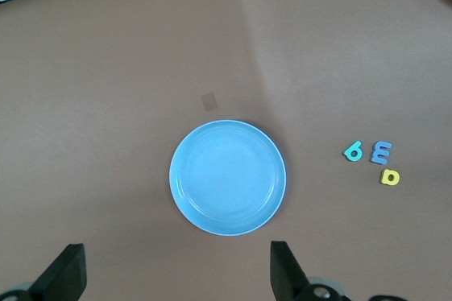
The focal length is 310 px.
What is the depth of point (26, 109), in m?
0.607
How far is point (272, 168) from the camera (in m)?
0.532
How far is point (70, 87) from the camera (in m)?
0.592
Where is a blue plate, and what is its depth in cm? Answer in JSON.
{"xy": [227, 173], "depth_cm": 54.8}
